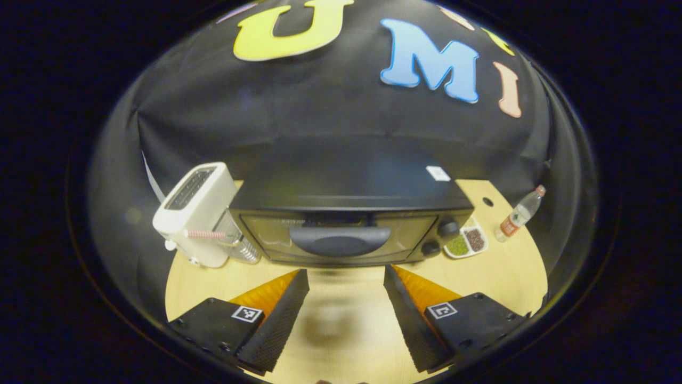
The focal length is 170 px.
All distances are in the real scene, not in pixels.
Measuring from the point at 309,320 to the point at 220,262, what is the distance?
0.24 meters

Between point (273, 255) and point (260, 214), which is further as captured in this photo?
point (273, 255)

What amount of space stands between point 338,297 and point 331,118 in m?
0.49

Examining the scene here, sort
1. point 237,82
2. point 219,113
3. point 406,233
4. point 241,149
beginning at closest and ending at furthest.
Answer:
point 406,233, point 237,82, point 219,113, point 241,149

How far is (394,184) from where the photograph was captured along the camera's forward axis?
20.9 centimetres

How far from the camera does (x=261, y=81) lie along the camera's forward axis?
332mm

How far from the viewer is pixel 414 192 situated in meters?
0.20

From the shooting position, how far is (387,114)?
17.10 inches

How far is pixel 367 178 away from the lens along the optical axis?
21.9cm

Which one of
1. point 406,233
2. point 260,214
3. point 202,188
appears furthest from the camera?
point 202,188

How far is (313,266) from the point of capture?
0.30 meters

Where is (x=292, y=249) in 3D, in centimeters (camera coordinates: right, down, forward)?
(-7.4, 9.4, 24.2)

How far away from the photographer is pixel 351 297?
249 mm

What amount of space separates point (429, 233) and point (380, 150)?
7.01 inches

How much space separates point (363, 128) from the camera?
0.47 m

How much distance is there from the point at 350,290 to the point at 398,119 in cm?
51.1

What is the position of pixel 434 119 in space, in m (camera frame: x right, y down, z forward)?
(0.298, -0.276, 0.434)

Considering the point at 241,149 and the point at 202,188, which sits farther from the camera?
the point at 241,149

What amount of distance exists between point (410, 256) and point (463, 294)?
0.555 ft

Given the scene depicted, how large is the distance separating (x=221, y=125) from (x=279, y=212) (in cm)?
48.1

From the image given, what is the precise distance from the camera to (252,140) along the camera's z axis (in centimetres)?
46.2

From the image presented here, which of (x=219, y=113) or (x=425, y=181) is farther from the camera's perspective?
(x=219, y=113)

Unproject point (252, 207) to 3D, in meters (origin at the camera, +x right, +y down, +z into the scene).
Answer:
(-0.102, 0.015, 0.176)
